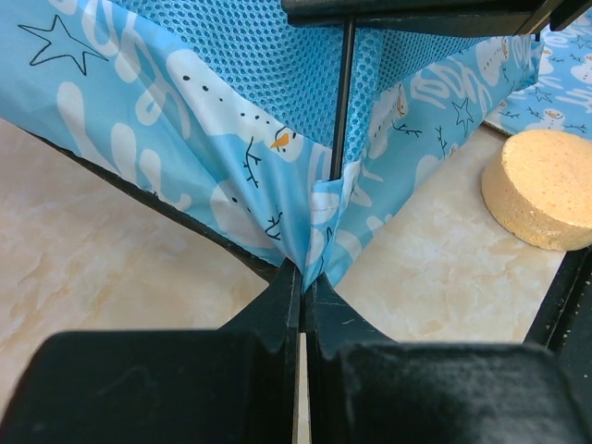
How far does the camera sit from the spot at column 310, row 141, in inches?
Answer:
5.1 in
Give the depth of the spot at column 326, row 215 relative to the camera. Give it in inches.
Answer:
4.6 in
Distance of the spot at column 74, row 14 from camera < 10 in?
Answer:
yes
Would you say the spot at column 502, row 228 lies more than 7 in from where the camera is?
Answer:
yes
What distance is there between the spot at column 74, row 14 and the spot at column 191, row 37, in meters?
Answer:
0.046 m
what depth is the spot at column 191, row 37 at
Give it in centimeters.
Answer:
13.4 cm
